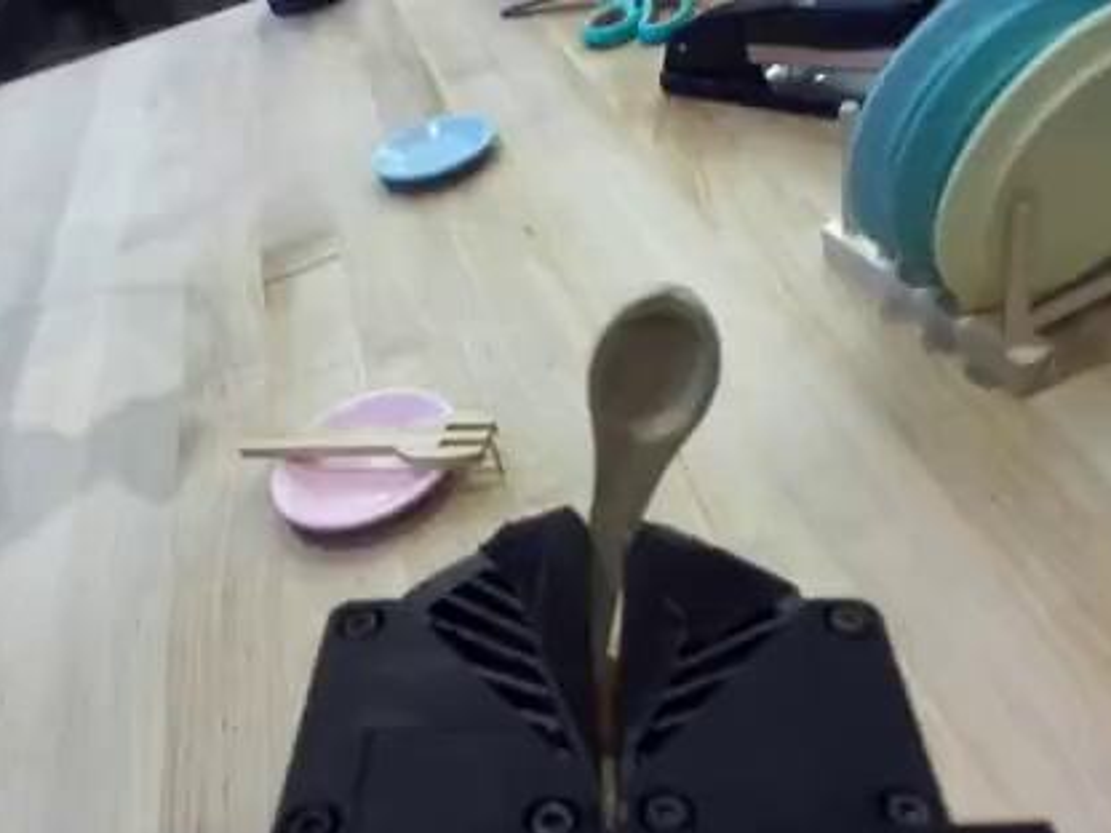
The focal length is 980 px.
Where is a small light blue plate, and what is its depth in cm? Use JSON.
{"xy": [436, 153], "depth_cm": 59.5}
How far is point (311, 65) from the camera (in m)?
0.791
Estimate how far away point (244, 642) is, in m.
0.349
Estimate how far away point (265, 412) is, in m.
0.449
